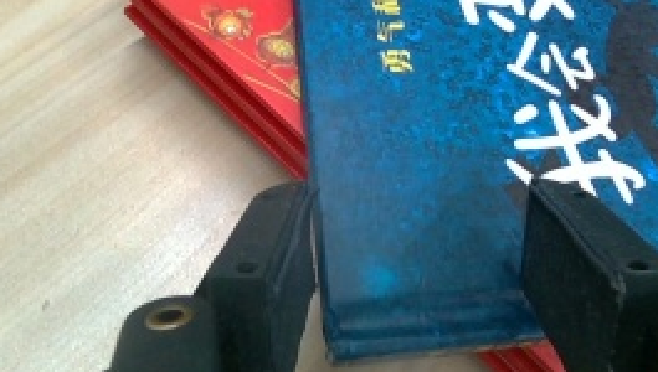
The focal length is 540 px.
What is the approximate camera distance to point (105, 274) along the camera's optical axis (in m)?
0.135

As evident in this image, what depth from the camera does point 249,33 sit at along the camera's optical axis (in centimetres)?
13.6

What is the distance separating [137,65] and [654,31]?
15.0 cm

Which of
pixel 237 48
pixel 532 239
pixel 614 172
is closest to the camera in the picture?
pixel 532 239

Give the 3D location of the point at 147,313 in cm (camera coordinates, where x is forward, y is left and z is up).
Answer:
(6.8, 2.2, -1.6)

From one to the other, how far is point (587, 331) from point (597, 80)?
0.080 meters

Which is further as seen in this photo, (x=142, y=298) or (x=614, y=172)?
(x=142, y=298)

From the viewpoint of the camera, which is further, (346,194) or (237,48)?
(237,48)

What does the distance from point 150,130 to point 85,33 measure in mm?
39

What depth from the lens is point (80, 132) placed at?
0.497 feet

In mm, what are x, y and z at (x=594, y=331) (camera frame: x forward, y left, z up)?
(70, -36, -20)

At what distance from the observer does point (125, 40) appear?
0.168m

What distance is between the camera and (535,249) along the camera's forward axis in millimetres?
89

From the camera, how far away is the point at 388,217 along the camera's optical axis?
9.9 centimetres

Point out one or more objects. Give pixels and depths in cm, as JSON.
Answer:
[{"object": "blue book", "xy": [535, 50], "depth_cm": 13.2}]

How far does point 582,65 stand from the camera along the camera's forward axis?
13.2cm

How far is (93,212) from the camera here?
14.2cm

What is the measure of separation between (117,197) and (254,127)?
0.131 ft
